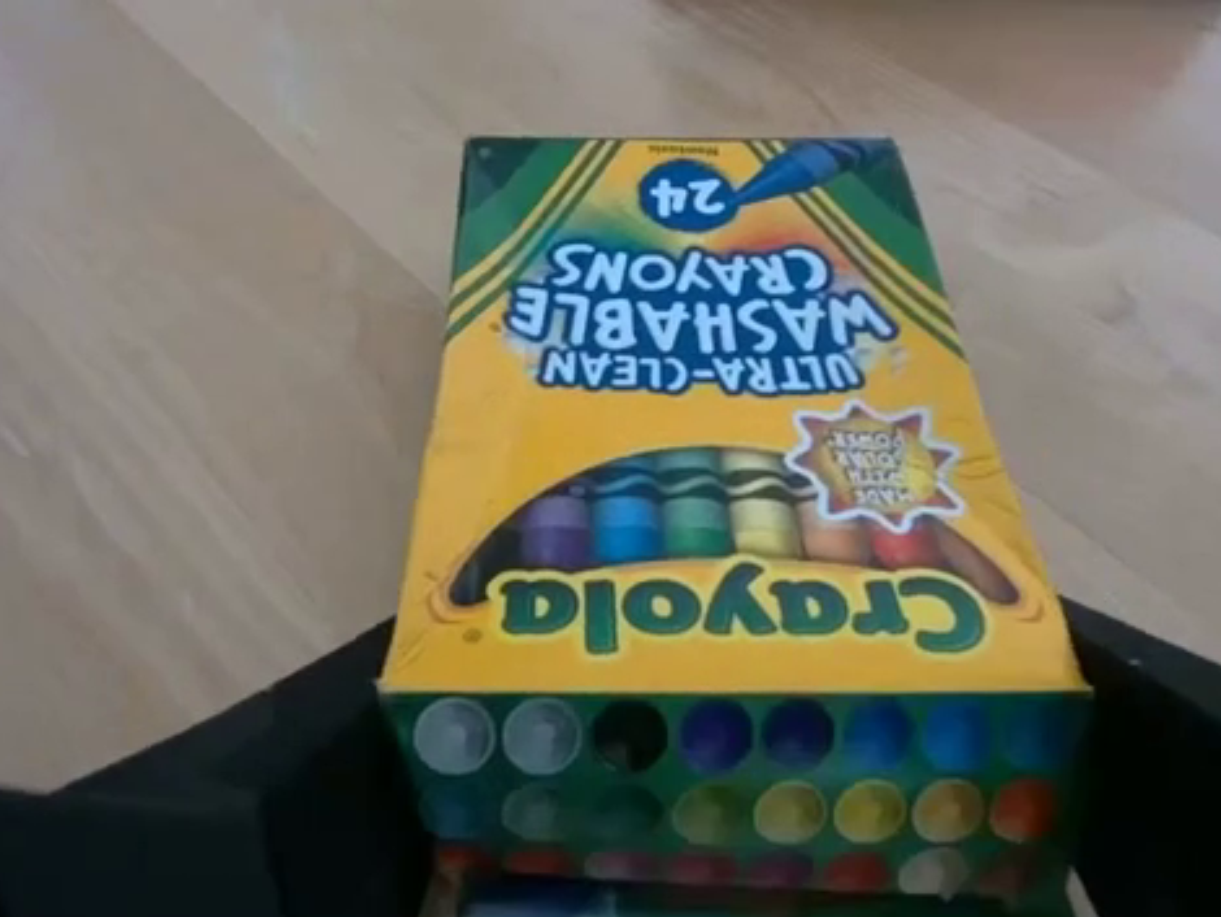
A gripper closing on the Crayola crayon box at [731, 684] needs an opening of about 2.4 inches.
